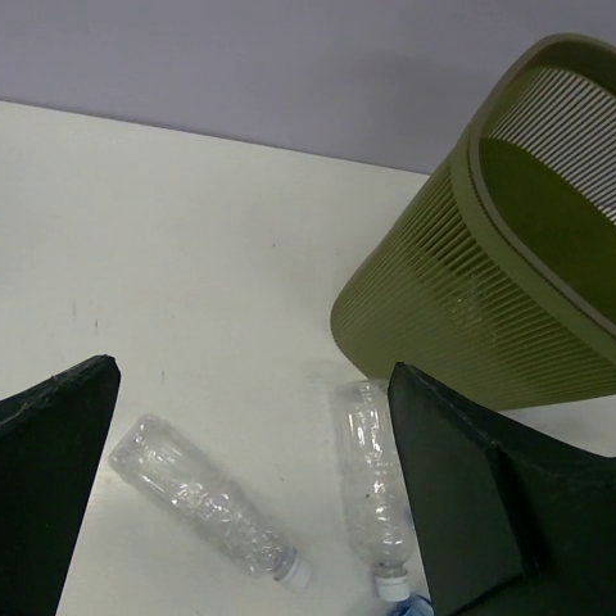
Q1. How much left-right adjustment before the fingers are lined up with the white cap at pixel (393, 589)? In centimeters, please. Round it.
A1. right by 12

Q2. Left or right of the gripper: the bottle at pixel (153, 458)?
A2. left

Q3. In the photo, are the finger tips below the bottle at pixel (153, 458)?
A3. no

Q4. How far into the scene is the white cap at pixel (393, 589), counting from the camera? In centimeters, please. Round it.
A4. 47

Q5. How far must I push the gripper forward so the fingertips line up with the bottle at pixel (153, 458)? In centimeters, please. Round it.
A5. 12

